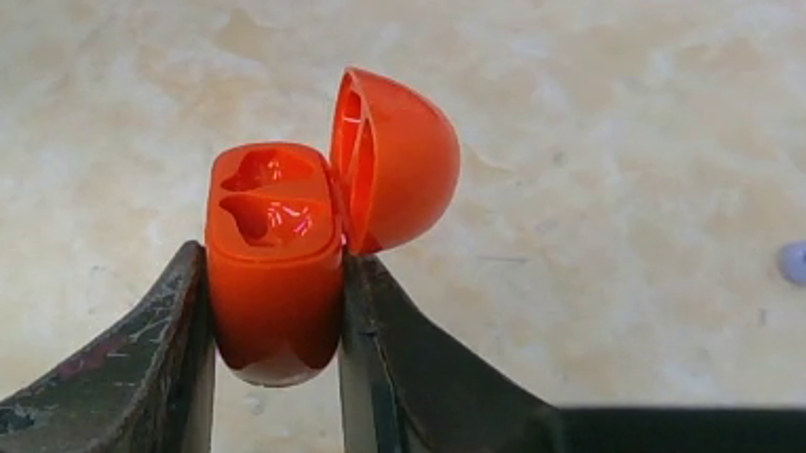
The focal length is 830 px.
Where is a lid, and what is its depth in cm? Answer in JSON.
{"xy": [391, 148], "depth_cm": 11.6}
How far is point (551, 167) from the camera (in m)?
0.379
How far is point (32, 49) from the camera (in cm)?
45.4
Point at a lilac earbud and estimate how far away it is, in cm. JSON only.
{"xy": [800, 258], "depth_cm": 33.2}
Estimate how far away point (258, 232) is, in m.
0.126
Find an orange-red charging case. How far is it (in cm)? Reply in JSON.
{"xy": [290, 207], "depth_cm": 12.7}
